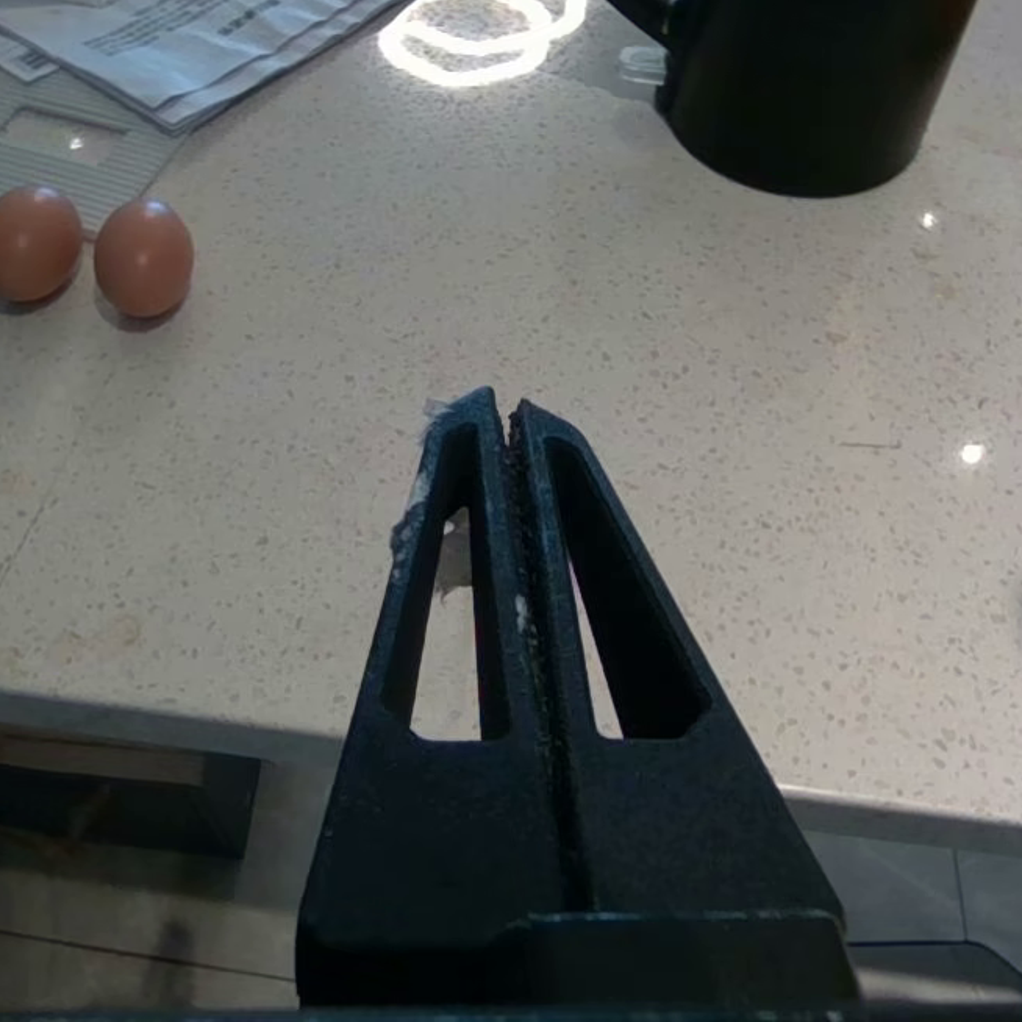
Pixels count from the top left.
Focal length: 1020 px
Q: Determine whether the black kettle must move left or right to become horizontally centred in the image.
A: left
Q: in this photo, which way does the black kettle have to slide to end up at the egg: right or left?
A: left
Q: Is the egg narrow enough to grasp if the fingers open to 2cm?
A: no
Q: In the photo, compared with the egg, is the black kettle down or up?
A: up
